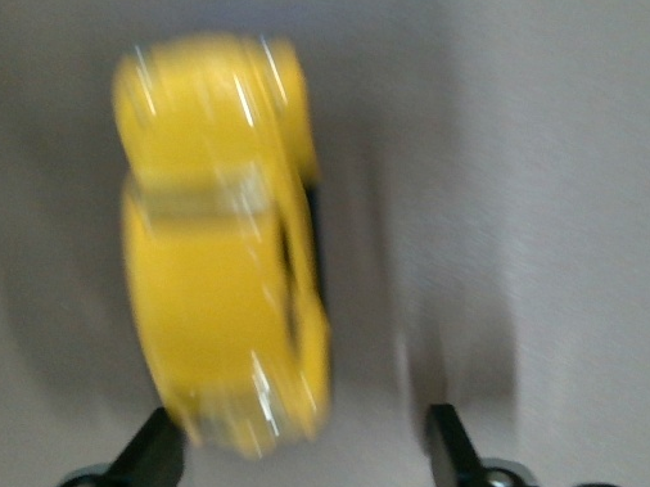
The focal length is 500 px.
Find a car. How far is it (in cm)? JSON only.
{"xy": [212, 118], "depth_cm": 10.5}
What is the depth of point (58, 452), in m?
0.16
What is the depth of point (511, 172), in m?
0.14
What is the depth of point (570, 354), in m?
0.14
